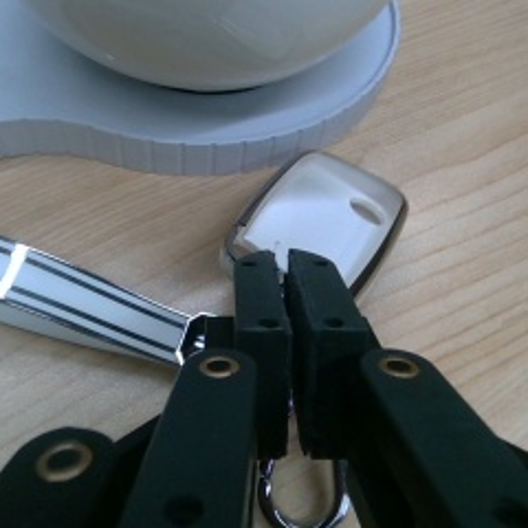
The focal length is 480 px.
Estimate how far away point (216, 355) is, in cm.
7.6
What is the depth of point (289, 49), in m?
0.124
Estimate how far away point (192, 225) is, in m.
0.154
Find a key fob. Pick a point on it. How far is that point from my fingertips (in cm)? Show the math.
Where the fingertips would meet: pixel (274, 296), depth ≈ 11.4 cm
Key fob: pixel (317, 221), depth ≈ 14.2 cm
Ahead = object depth - fingertip depth = 14.2 - 11.4 = 2.8 cm
Right of the fingertips ≈ 1.5 cm
Down from the fingertips ≈ -2.0 cm
Distance = √(ahead² + right² + down²) = √(2.8² + 1.5² + (-2.0)²) = 3.8 cm
